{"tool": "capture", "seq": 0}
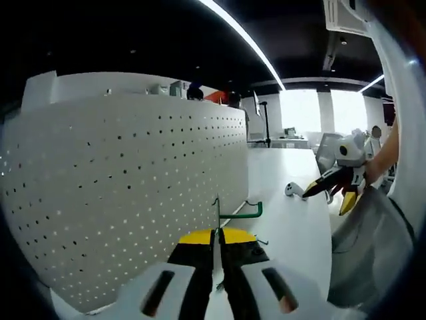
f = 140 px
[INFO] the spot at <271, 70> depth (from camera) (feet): 9.3
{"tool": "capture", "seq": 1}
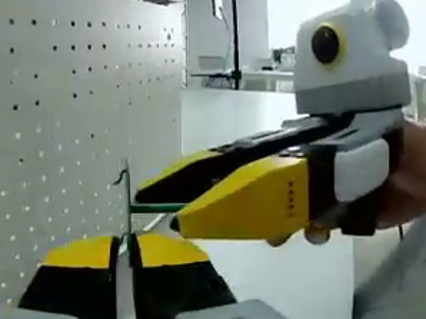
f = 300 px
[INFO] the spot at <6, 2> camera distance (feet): 0.6
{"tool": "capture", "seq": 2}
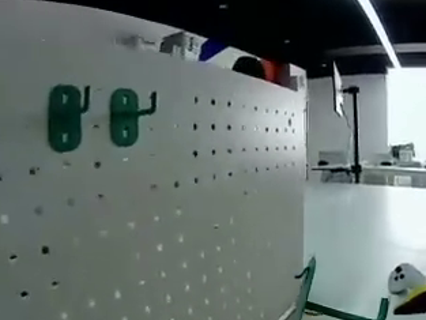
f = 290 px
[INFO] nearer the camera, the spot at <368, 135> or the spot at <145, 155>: spot at <145, 155>
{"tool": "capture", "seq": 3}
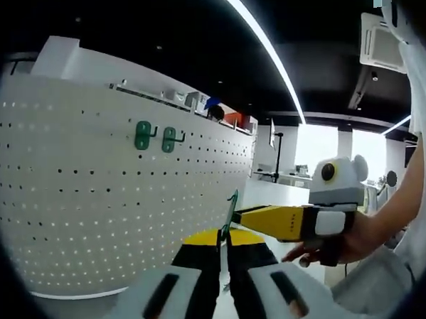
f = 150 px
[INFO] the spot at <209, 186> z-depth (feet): 1.2
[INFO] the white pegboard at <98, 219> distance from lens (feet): 0.5
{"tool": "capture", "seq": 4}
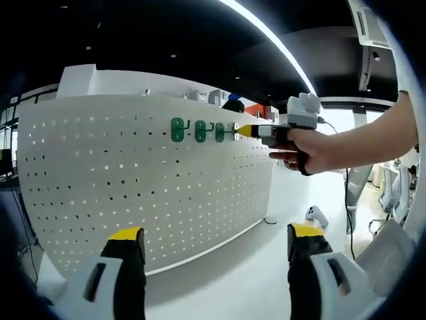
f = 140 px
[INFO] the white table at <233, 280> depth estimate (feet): 0.8
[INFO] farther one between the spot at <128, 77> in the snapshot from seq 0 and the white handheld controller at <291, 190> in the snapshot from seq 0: spot at <128, 77> in the snapshot from seq 0
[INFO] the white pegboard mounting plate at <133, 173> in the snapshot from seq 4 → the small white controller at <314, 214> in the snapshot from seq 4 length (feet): 2.0
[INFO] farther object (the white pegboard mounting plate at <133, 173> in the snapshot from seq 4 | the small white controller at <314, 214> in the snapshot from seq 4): small white controller
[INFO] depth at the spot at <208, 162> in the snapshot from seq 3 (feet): 1.1
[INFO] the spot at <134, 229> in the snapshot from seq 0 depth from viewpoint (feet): 0.6
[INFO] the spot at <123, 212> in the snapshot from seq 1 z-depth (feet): 1.4
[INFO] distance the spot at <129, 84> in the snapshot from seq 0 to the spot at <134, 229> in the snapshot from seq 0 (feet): 9.7
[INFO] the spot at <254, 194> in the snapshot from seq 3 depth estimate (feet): 4.0
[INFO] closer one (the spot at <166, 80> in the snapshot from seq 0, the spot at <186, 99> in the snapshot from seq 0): spot at <186, 99> in the snapshot from seq 0
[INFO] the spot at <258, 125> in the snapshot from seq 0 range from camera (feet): 16.2
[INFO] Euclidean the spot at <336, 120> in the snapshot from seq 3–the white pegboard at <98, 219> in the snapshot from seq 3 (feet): 20.6
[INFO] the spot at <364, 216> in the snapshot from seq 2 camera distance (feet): 3.3
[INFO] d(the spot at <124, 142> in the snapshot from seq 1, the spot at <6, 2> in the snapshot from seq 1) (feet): 0.8
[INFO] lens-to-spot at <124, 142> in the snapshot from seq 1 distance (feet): 1.3
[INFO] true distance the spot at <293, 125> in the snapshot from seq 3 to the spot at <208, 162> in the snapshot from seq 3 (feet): 18.9
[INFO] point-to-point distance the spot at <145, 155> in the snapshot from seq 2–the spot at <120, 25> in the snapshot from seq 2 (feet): 10.0
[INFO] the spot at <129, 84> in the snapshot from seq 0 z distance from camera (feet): 6.9
